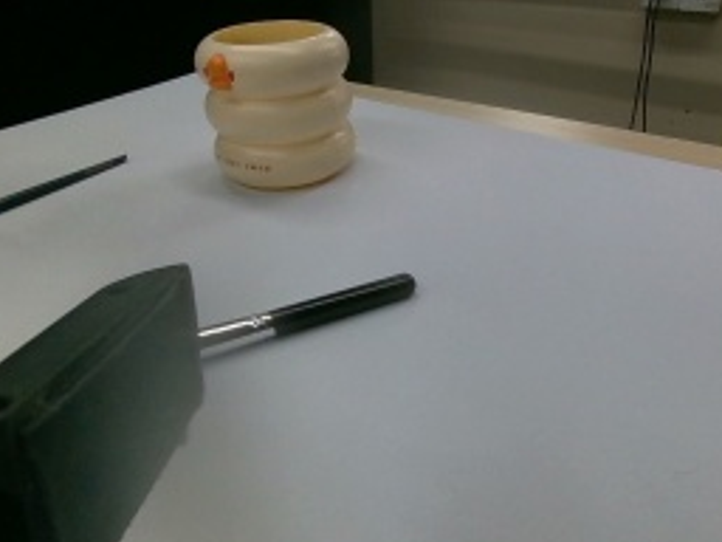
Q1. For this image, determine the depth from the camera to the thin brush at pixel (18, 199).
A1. Approximately 45.2 centimeters.

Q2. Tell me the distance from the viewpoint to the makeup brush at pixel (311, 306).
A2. 29.8 centimeters or so.

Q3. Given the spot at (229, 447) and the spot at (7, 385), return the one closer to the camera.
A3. Should be the spot at (7, 385).

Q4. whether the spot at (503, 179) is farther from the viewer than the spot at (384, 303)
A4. yes

